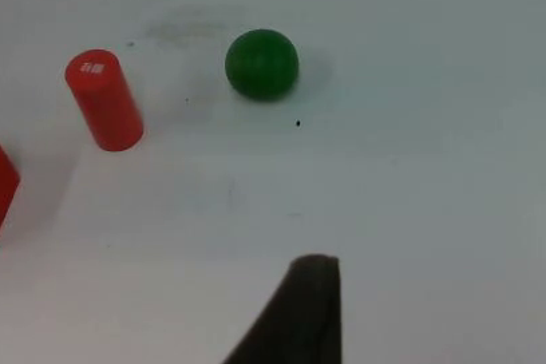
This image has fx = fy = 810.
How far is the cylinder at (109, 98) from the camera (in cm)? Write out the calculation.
Real size ≈ 2.7 cm
Opposite edges: (82, 111), (129, 89)
Apparent size = √((129 - 82)² + (111 - 89)²) = 52 px
Distance from the camera = focal length · real size / apparent size = 810 · 2.7 / 52 = 42.1 cm
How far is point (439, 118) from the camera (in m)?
0.488
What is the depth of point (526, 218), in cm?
44.2
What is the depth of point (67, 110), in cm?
49.3
